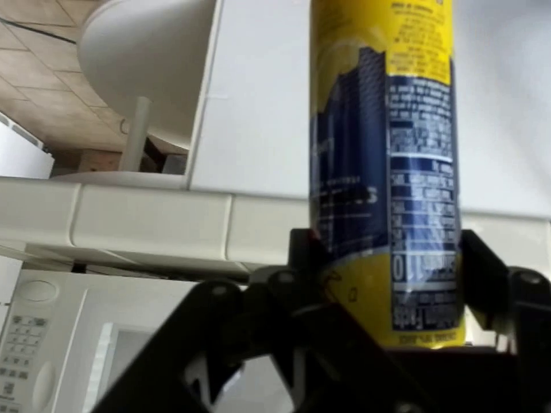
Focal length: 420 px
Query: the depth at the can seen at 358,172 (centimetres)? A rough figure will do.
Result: 14 centimetres
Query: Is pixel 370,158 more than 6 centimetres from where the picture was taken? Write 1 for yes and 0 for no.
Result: 1
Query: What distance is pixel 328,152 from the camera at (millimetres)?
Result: 145 millimetres
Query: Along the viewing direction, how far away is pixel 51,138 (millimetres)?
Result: 2783 millimetres
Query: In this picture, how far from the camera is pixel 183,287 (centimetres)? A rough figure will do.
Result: 53 centimetres
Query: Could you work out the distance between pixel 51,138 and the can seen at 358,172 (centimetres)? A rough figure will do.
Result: 304 centimetres
